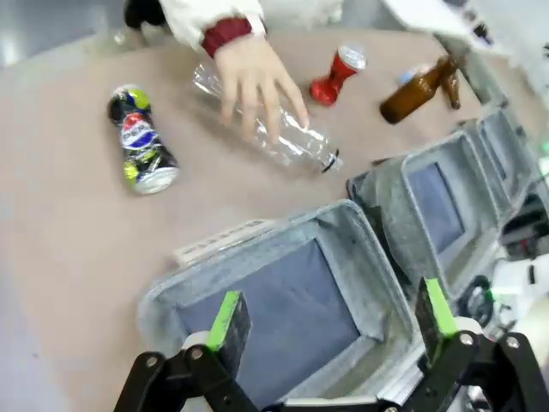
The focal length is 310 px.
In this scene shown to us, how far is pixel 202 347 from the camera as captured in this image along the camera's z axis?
0.098 meters

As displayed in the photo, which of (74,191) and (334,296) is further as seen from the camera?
(334,296)

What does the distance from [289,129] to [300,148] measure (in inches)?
1.16

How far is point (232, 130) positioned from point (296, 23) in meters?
0.350

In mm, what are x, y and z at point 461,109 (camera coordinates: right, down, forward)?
(530, -287, 739)

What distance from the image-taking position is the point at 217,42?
1.099 ft

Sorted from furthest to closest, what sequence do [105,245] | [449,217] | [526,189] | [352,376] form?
[526,189] → [449,217] → [352,376] → [105,245]

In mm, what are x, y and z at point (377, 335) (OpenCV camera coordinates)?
(145, 175, 397)

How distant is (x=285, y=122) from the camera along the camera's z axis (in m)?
0.391

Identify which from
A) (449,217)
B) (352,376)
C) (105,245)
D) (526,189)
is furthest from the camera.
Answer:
(526,189)

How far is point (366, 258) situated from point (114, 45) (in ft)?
4.989

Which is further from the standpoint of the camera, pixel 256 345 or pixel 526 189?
pixel 526 189

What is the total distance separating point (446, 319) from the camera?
9.7cm

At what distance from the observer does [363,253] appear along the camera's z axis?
393mm

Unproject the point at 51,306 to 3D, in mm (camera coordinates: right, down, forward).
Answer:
(-251, 108, 274)

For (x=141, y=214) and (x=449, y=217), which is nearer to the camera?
(x=141, y=214)

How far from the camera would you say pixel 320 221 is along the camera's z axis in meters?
0.415

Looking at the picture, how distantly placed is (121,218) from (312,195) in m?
0.262

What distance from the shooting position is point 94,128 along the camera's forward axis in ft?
1.159

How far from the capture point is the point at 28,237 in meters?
0.283

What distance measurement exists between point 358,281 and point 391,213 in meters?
0.105

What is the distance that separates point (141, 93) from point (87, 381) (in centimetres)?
34.5

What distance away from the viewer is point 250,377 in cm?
33.4
